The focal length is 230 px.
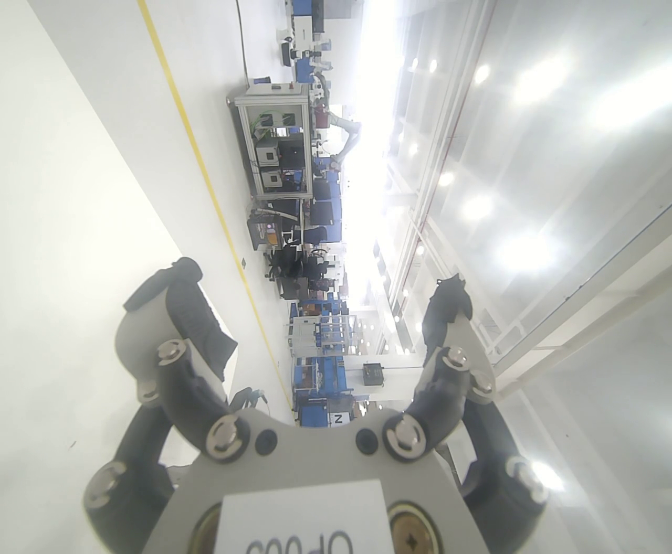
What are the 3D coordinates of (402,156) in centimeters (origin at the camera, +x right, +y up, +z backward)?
(193.1, 288.6, -567.0)

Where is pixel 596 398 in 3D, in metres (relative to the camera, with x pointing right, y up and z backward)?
(3.900, -1.758, -3.338)

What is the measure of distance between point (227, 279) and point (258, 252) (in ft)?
3.941

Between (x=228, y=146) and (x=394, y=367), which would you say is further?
(x=394, y=367)

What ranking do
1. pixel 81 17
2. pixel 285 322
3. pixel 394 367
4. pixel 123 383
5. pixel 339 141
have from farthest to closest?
pixel 394 367
pixel 285 322
pixel 339 141
pixel 81 17
pixel 123 383

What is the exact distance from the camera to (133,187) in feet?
1.418

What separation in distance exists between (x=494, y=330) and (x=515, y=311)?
923 mm

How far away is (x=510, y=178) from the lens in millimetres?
3773

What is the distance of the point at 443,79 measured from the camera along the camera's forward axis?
456.1 cm

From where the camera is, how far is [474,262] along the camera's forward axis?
4769 millimetres

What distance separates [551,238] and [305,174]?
11.885ft

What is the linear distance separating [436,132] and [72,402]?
19.935 feet

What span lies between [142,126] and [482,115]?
16.544ft

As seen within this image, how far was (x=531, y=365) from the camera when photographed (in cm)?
417.2

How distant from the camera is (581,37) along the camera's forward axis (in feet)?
8.787

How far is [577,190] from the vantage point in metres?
2.947

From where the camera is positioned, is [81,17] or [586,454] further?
[586,454]

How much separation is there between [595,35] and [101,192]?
15.445ft

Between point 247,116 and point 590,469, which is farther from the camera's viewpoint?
point 590,469

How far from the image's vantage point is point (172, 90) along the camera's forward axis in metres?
1.686

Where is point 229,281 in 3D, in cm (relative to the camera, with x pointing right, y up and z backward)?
(-103.1, -7.4, -256.1)

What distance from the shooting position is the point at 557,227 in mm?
3231

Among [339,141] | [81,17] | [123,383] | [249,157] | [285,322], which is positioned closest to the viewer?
[123,383]
